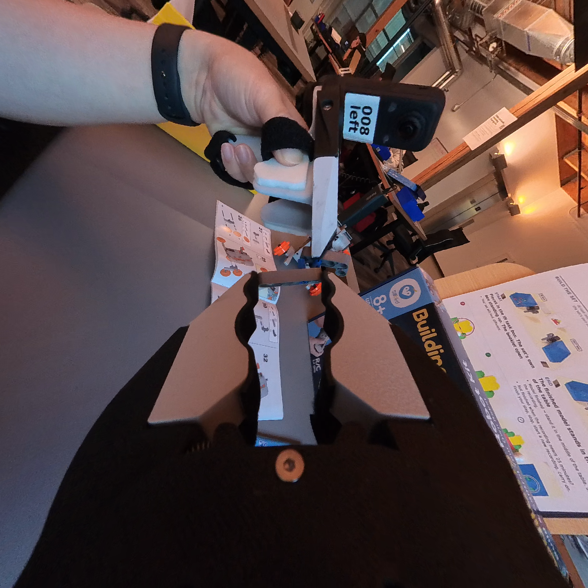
Measured from the camera, pixel (x=364, y=234) is 340 centimetres away.
Of pixel (x=102, y=416) and pixel (x=572, y=423), the shallower in depth is pixel (x=102, y=416).
Looking at pixel (x=429, y=284) and pixel (x=581, y=58), what sits nearer the lens is pixel (x=429, y=284).
